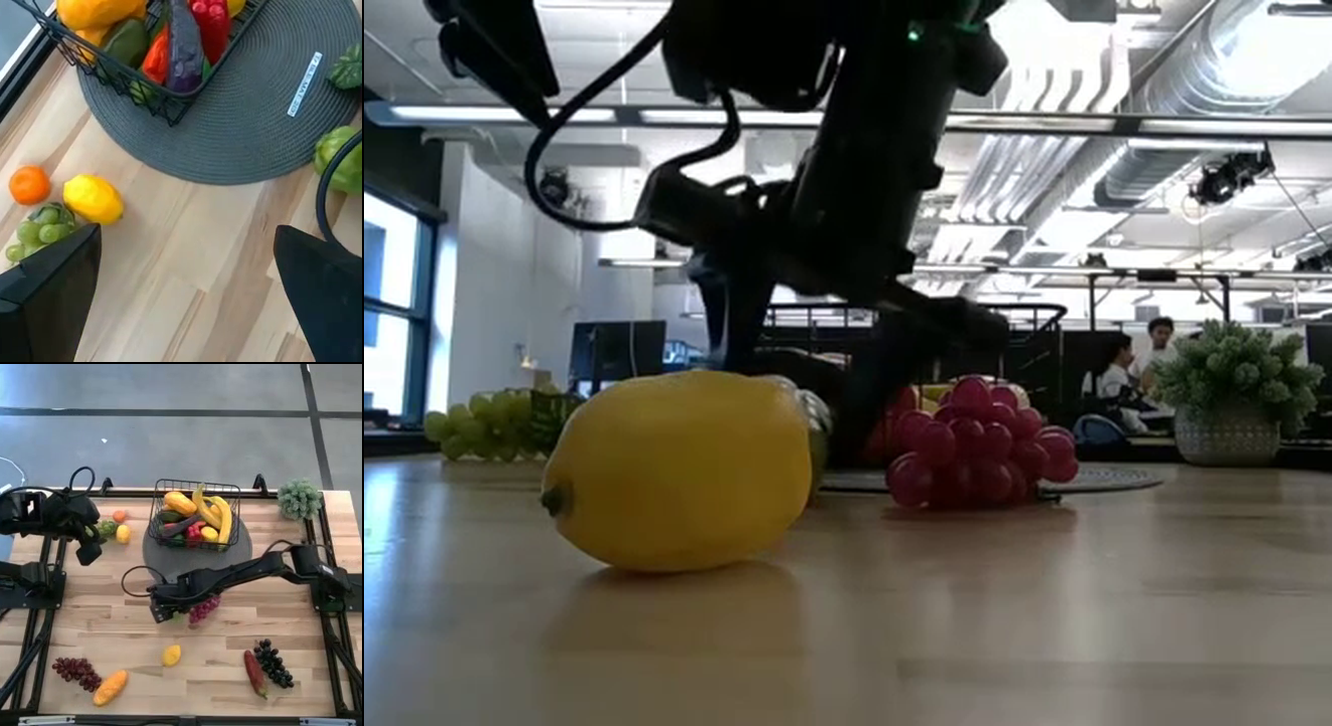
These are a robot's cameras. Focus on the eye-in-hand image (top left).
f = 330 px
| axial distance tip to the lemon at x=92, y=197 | 21.0 centimetres |
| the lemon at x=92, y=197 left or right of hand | left |
